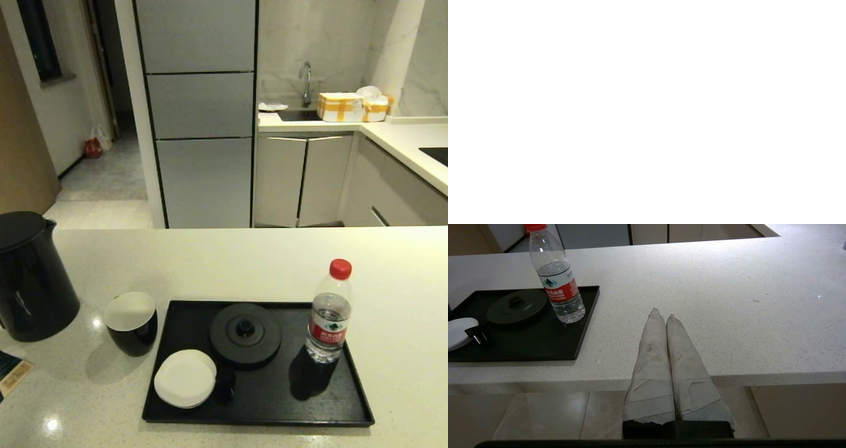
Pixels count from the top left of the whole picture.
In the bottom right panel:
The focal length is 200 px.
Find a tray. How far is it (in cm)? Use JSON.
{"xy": [541, 342], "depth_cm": 41.4}
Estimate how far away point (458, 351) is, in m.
0.407
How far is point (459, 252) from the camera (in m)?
2.072
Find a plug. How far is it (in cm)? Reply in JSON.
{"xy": [477, 336], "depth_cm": 40.6}
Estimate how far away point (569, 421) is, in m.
1.125
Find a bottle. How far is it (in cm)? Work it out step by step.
Position in the image: (560, 282)
Edge pixels: (539, 277), (570, 266)
Apparent span = sqrt((570 - 539)^2 + (277 - 266)^2) = 33 px
Real span ≈ 6.2 cm
Distance from the camera = focal length * real span / apparent span = 200 * 6.2 / 33 = 37.6 cm
